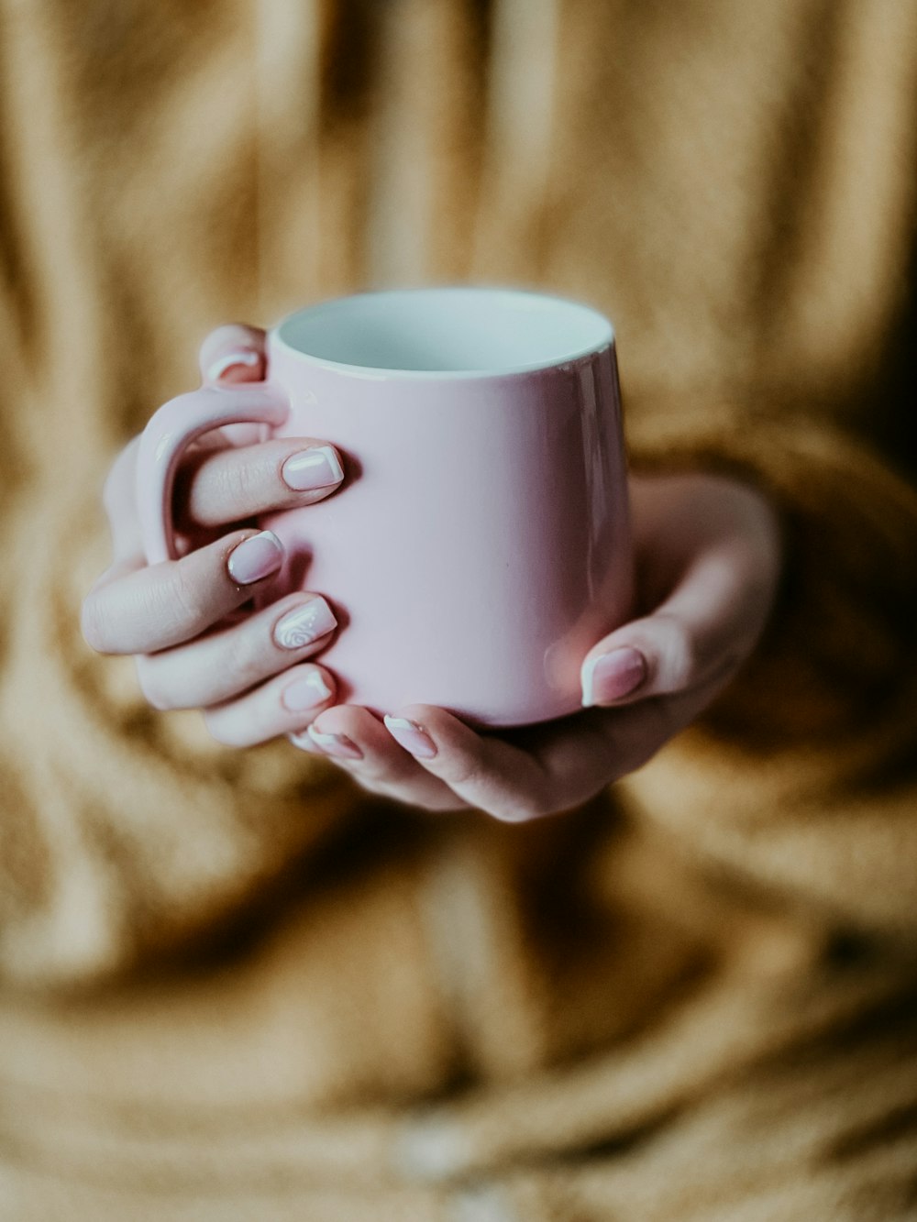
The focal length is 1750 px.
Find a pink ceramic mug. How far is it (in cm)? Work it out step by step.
Location: (439, 492)
Opposite edges: (296, 313), (579, 705)
Apparent size = √((579 − 296)² + (705 − 313)²) = 483 px
Actual size ≈ 12.0 cm
Distance = focal length × actual size / apparent size = 1750 × 12.0 / 483 = 43.5 cm
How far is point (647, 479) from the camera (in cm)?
59.5
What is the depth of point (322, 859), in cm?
62.0
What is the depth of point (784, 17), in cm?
61.9
